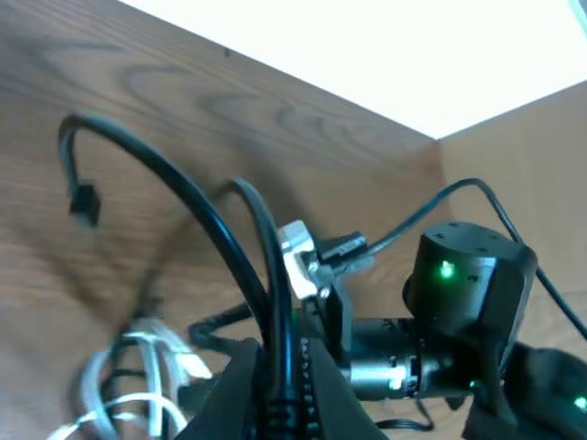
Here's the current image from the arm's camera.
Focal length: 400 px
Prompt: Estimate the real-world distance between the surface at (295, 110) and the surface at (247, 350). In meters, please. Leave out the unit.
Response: 0.603

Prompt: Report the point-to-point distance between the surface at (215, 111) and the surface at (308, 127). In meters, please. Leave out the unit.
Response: 0.188

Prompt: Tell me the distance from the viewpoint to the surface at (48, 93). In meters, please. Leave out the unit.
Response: 0.383

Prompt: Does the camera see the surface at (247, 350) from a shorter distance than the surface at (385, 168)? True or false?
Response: true

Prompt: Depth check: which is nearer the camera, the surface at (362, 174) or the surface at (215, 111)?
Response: surface at (215, 111)

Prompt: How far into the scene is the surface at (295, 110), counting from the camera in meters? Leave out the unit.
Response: 0.650

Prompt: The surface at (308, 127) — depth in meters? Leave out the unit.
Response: 0.666

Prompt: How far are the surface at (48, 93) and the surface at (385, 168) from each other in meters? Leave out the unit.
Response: 0.609

